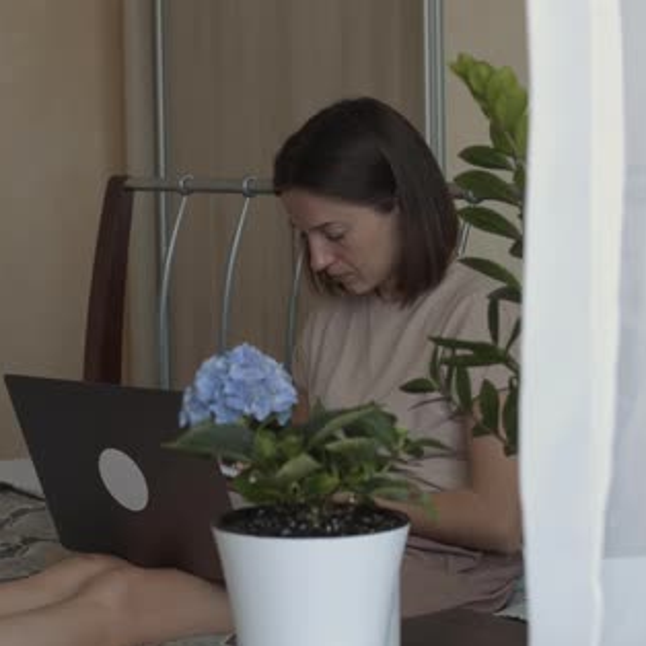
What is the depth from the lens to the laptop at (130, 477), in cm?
182.1
